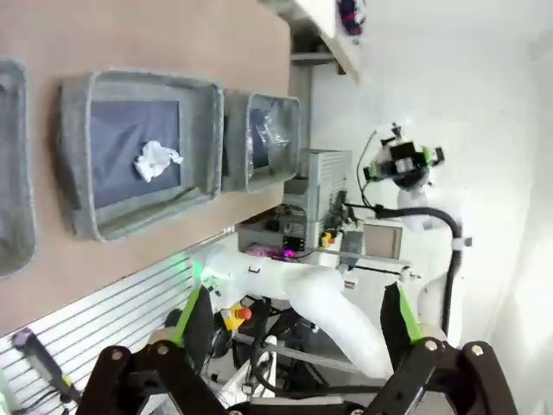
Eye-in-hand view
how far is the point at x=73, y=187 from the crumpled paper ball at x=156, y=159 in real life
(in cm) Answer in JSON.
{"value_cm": 16.6}
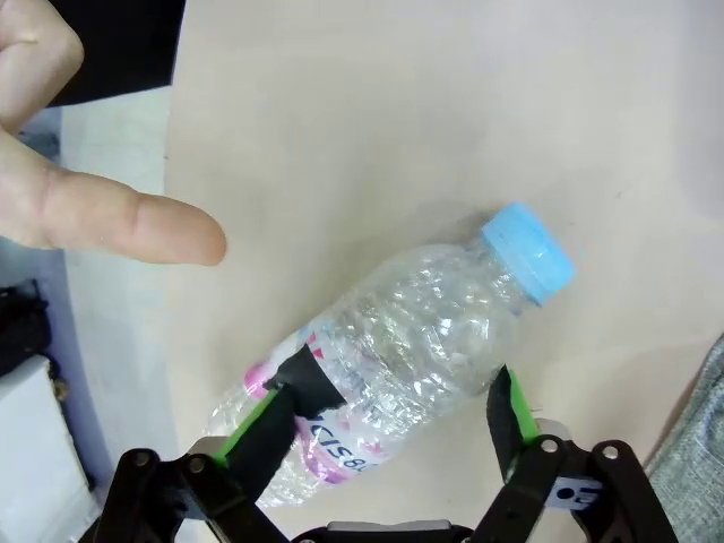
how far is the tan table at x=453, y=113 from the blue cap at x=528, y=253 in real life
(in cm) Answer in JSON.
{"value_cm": 5.9}
